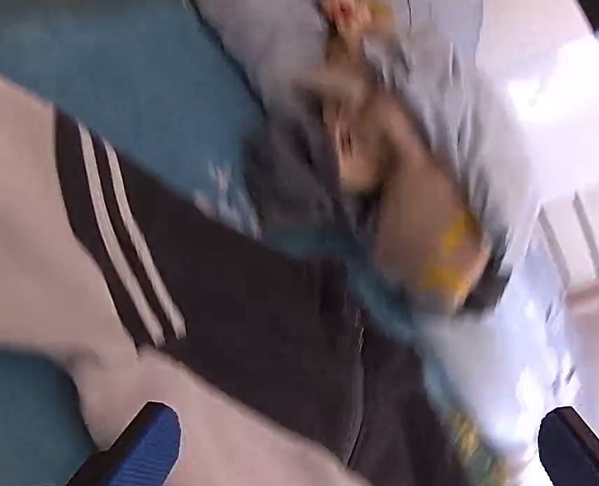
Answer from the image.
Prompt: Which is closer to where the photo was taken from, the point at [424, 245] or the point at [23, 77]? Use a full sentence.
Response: Of the point at [23, 77] and the point at [424, 245], the one nearer the lens is the point at [23, 77].

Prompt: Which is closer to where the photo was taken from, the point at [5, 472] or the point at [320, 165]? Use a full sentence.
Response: Of the point at [320, 165] and the point at [5, 472], the one nearer the lens is the point at [5, 472].

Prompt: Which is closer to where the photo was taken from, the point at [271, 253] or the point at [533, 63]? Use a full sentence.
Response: Of the point at [533, 63] and the point at [271, 253], the one nearer the lens is the point at [271, 253].

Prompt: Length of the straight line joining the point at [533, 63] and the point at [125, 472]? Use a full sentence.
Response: In the real scene, the point at [533, 63] and the point at [125, 472] are separated by 1.704 m, point to point.

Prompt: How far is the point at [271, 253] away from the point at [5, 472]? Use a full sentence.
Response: A string stretched from the point at [271, 253] to the point at [5, 472] would measure 0.269 m.

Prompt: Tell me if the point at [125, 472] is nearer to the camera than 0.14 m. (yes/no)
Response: yes

